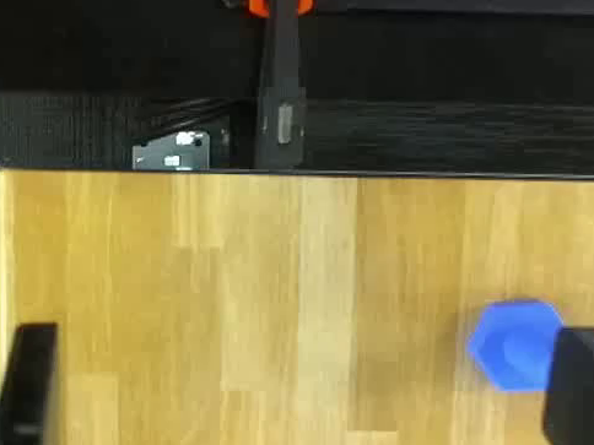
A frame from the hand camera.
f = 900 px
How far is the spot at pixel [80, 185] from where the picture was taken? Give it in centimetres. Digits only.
45.6
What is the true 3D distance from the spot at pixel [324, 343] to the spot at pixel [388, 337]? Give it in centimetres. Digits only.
3.3
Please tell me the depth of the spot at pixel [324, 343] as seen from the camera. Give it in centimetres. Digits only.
48.1
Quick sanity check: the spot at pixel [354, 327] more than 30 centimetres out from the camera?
Yes
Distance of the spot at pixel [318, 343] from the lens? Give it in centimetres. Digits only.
48.1
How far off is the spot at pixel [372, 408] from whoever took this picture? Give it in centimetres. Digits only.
48.9
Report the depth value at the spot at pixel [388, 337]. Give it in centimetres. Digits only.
48.5
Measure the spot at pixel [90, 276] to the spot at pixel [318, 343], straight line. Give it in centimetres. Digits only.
12.5
